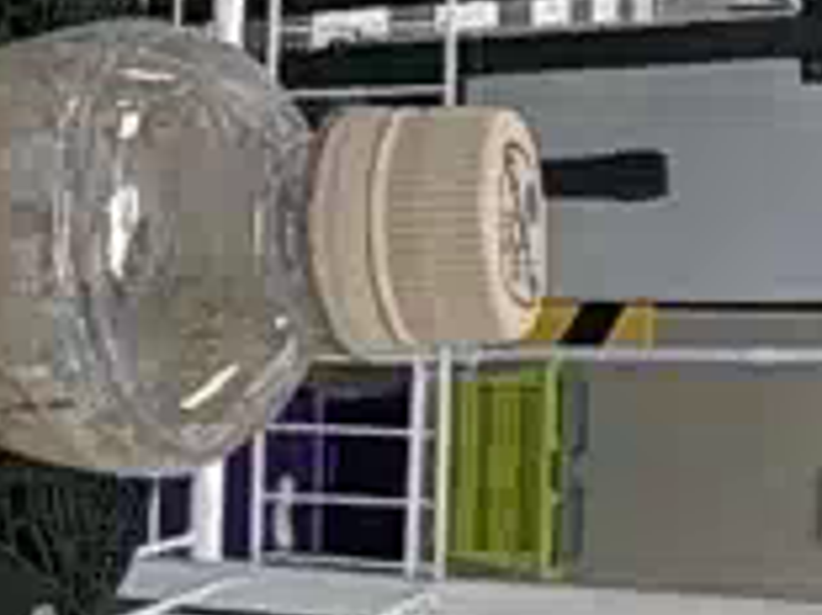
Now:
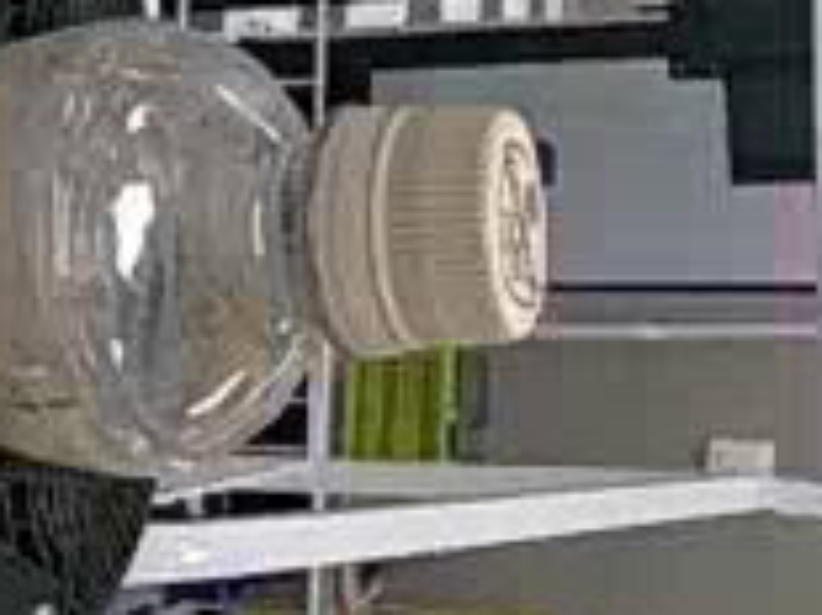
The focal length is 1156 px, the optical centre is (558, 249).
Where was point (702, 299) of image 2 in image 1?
[818, 318]
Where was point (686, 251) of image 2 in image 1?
[801, 267]
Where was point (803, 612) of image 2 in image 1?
out of view
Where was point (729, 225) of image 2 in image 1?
out of view
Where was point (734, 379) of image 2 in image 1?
out of view
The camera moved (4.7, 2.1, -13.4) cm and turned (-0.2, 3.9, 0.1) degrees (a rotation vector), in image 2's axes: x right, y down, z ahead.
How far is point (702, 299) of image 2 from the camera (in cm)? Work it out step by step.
Match in image 1: (818, 318)
Lens distortion: small
Corrected for the turn = (818, 318) rotated by (0.2, -3.9, -0.1) degrees = (737, 313)
Parallax in x = 737 - 702 = 35 px
Pixels from centre = 737 - 558 = 179 px
Depth = (focal length · move right - pixels from centre · move ahead) / parallax = (1156 · 4.7 - 179 · (-13.4)) / 35 = (5433.2 - (-2398.6)) / 35 = 7831.8 / 35 = 223.8 cm
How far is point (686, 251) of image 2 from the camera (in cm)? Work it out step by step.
Match in image 1: (801, 267)
Lens distortion: small
Corrected for the turn = (801, 267) rotated by (0.2, -3.9, -0.1) degrees = (720, 262)
Parallax in x = 720 - 686 = 34 px
Pixels from centre = 720 - 558 = 162 px
Depth = (focal length · move right - pixels from centre · move ahead) / parallax = (1156 · 4.7 - 162 · (-13.4)) / 34 = (5433.2 - (-2170.8)) / 34 = 7604 / 34 = 223.6 cm
